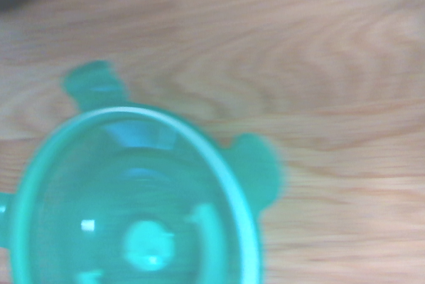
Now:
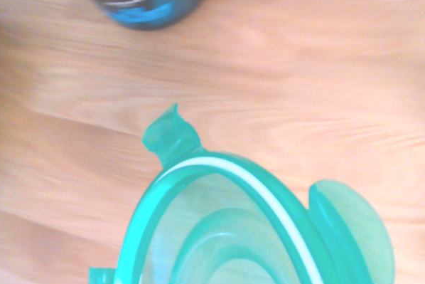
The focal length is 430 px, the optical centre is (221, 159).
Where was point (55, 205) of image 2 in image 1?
out of view
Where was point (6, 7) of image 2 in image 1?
out of view
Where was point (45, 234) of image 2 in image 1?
out of view
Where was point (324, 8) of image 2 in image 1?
out of view
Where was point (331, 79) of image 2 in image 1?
out of view
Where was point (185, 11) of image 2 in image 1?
out of view
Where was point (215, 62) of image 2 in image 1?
[106, 15]
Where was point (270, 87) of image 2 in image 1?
[177, 21]
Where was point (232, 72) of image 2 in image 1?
[128, 19]
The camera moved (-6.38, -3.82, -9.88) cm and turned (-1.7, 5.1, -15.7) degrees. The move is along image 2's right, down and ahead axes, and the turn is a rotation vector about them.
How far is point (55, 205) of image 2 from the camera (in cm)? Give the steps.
In image 1: out of view, so can't triangulate
Depth by eye ≈ 39.1 cm
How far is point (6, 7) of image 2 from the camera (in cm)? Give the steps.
In image 1: out of view, so can't triangulate
Depth by eye ≈ 45.4 cm
